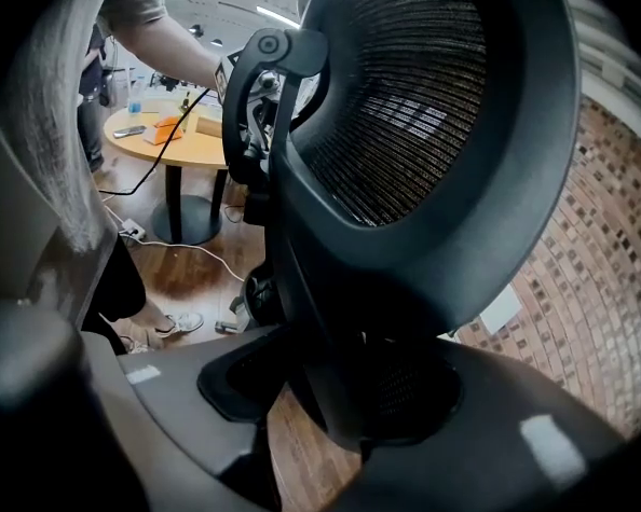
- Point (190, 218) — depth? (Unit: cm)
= 105.6
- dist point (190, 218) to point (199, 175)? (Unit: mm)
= 659
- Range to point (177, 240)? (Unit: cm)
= 90.5
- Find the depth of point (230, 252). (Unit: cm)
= 110.9
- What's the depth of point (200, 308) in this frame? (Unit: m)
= 0.807
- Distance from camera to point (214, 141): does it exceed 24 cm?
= yes
